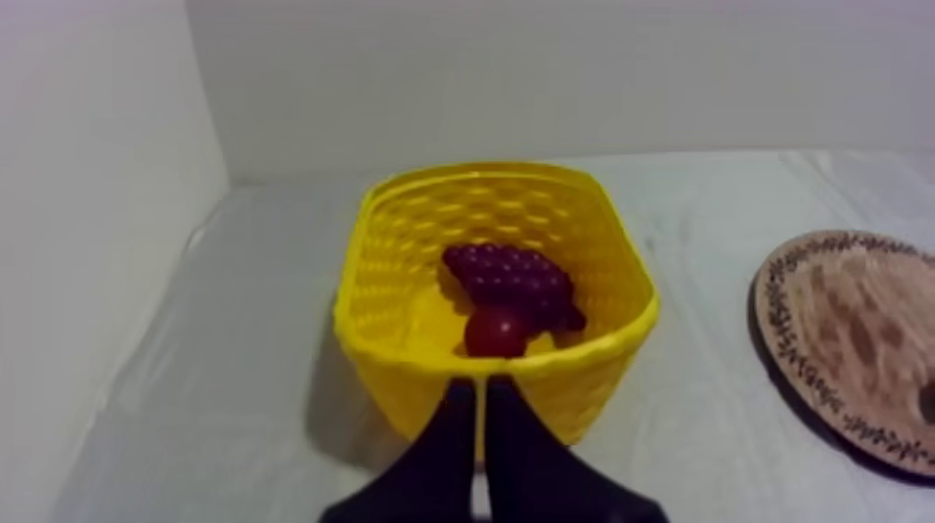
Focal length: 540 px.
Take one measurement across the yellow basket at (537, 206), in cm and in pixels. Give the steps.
Actual size ~ 18.1 cm
Opposite edges: (339, 297), (657, 306)
Size in the image = sqrt((657 - 339)**2 + (306 - 297)**2) = 318 px
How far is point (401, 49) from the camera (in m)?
0.60
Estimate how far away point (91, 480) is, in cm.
32.2
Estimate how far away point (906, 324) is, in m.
0.35
